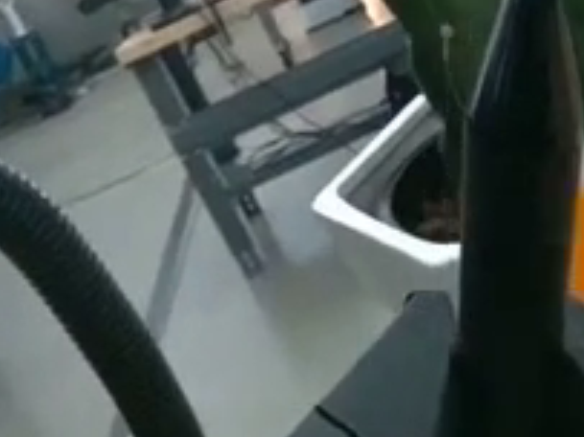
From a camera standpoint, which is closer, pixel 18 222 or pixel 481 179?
pixel 481 179

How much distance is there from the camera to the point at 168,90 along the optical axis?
2.85m

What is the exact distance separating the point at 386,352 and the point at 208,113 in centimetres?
281.3

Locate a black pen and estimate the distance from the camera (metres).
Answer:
[507, 222], 0.079 metres

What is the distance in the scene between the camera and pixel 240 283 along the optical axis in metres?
3.02

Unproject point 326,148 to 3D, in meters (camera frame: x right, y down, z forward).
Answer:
(0.122, -0.232, 3.061)

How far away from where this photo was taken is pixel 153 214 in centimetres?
412.4

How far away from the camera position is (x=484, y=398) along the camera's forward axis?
0.280 ft

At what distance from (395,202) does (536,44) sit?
0.643 feet

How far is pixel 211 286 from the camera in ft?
10.20

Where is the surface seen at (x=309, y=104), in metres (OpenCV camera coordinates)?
(0.067, -0.380, 3.115)

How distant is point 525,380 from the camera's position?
8.4cm

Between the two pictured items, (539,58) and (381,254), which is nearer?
(539,58)

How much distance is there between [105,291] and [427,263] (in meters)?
0.13

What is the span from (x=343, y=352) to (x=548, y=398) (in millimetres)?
2248

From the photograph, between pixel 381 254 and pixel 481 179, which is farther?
pixel 381 254

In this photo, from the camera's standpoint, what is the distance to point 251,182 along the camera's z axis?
3032 mm

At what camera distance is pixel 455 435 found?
0.08 metres
